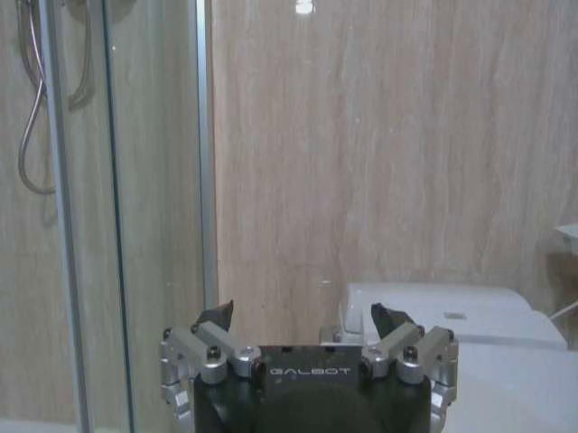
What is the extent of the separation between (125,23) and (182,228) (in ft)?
1.449

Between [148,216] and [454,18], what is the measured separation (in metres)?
0.936

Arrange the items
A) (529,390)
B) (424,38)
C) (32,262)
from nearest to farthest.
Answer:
(529,390), (424,38), (32,262)

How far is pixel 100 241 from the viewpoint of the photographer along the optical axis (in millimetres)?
905

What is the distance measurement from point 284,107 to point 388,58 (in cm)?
29.9

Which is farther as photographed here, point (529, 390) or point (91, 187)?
point (91, 187)

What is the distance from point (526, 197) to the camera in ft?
2.634

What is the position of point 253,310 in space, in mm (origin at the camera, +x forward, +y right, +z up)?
(900, -121, -206)

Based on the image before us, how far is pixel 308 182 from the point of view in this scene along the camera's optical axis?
2.767 feet

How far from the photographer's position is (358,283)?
793mm

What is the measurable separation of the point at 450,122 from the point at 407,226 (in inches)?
9.43

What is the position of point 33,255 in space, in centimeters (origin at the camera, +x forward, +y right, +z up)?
(92.9, -82.9, -8.2)

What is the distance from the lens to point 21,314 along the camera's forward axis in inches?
37.43

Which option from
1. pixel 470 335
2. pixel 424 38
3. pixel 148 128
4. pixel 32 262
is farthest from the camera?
pixel 32 262

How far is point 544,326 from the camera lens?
0.589 meters

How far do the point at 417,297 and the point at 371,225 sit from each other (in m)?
0.202

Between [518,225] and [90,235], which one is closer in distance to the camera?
[518,225]

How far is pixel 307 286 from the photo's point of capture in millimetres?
876

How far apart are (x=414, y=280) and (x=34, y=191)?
3.867 ft

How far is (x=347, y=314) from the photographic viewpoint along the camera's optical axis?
70.4 centimetres

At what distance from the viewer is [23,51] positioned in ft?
2.783

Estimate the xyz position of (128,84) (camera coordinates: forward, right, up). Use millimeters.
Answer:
(835, -471, 296)
